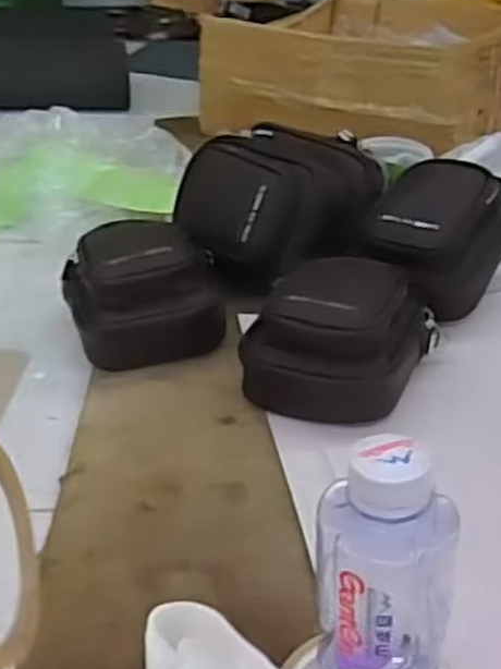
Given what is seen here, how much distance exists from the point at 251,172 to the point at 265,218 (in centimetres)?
4.2

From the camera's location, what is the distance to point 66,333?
29.06 inches

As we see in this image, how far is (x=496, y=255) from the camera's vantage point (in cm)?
73.2

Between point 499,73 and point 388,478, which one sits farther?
point 499,73

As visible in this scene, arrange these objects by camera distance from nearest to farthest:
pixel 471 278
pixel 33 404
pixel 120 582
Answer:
pixel 120 582 < pixel 33 404 < pixel 471 278

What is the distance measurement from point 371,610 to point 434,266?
0.46m

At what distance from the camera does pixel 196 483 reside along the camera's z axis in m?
0.55

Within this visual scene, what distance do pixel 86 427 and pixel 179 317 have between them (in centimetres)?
12.8

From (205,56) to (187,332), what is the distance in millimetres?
598

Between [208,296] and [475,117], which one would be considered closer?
[208,296]

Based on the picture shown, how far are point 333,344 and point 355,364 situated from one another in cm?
2.2

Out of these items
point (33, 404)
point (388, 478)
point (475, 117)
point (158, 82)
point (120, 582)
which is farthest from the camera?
point (158, 82)

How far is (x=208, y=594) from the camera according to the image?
464mm

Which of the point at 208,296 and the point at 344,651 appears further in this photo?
the point at 208,296

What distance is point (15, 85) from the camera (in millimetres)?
1269

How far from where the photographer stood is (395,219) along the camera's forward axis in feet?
2.36

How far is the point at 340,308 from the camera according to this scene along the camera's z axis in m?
0.59

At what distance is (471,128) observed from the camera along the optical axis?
1.05m

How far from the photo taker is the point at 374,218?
0.73 metres

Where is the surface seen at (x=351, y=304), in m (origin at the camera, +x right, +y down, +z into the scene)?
(0.075, -0.022, 0.592)

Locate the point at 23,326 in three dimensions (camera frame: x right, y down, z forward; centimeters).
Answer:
(-20.9, -0.6, 75.3)

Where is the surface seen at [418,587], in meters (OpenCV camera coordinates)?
(0.072, 0.108, 0.329)

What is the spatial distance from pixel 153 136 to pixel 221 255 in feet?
0.91
